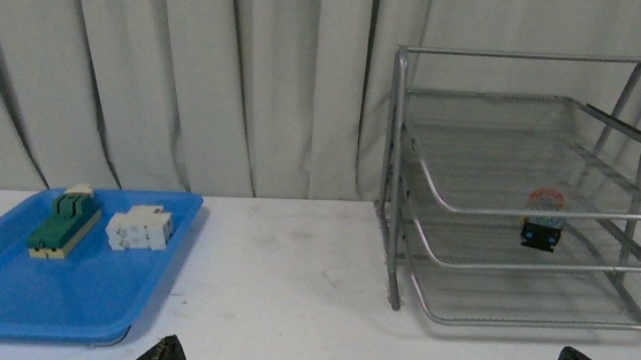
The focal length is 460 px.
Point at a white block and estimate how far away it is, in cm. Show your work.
Position in the image: (140, 228)
Opposite edges: (106, 227), (173, 227)
Span in the image = 173 - 106 = 67 px
True span ≈ 8.6 cm
Depth = focal length · true span / span in the image = 460 · 8.6 / 67 = 59.0 cm
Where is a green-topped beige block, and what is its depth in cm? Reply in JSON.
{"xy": [65, 223], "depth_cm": 62.0}
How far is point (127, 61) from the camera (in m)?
0.644
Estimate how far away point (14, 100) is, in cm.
69.2
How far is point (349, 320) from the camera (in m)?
0.512
